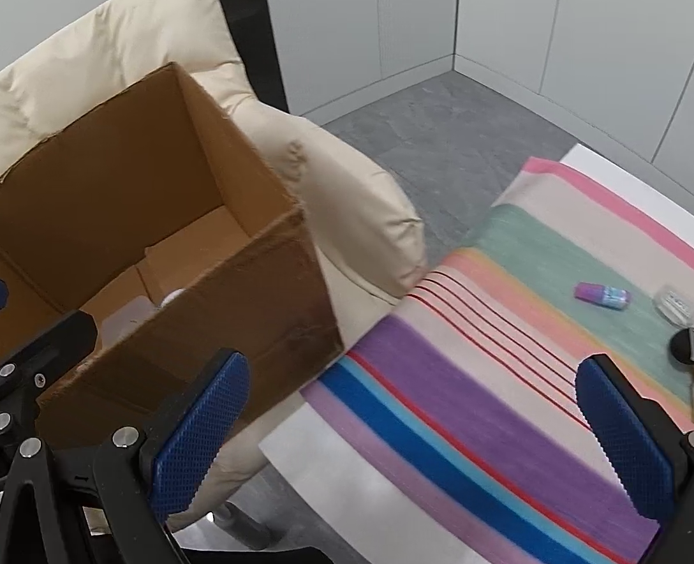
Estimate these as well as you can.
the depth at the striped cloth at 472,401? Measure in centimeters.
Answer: 30.2cm.
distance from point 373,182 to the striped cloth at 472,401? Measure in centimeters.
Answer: 21.5cm.
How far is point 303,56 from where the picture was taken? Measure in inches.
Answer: 40.9in.
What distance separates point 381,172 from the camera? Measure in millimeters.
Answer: 362mm.
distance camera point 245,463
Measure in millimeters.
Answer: 361mm.
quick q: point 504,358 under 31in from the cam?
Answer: Yes.
